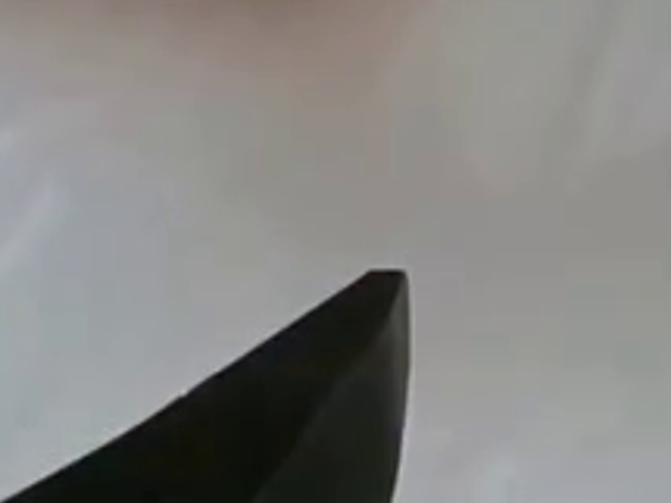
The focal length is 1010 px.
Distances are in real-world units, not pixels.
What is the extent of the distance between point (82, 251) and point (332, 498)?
0.225m

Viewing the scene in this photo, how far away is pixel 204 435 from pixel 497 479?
6.98 inches

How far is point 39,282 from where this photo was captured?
294 mm

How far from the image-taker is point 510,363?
253 millimetres

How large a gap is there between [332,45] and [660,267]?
4.90 inches

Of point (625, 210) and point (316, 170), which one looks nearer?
point (625, 210)

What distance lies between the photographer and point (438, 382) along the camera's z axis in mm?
255

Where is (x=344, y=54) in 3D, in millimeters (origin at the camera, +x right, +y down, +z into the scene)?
(4, -61, 313)

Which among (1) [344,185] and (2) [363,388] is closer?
(2) [363,388]

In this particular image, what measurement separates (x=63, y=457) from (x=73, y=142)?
9.7cm

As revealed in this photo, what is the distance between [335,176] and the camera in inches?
11.45

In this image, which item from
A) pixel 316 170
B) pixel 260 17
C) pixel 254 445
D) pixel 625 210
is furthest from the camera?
pixel 260 17

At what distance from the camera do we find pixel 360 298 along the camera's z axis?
9.9cm

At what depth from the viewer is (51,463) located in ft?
0.876

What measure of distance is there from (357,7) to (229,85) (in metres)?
0.047

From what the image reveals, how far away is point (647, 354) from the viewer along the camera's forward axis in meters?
0.245

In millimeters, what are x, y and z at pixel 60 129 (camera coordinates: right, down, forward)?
(-80, -37, 319)

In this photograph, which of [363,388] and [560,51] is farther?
[560,51]

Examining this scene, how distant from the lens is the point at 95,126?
1.042 ft

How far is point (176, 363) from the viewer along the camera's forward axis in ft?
0.896

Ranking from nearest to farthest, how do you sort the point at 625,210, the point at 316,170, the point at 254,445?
the point at 254,445, the point at 625,210, the point at 316,170

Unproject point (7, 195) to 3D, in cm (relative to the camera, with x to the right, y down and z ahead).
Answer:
(-9.2, -1.7, 31.1)

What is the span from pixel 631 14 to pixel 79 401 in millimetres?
190
